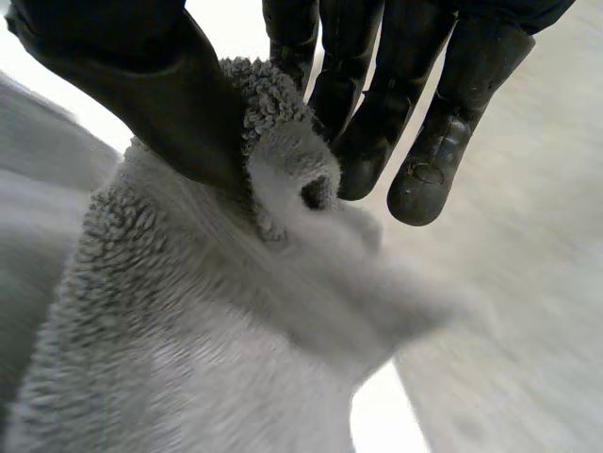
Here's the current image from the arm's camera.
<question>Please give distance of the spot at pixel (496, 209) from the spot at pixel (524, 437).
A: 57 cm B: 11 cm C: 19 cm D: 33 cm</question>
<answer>D</answer>
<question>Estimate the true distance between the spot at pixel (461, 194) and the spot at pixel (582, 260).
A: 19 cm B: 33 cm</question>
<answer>A</answer>
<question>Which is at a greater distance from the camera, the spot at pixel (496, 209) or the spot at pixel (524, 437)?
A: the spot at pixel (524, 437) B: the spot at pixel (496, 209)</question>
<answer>B</answer>
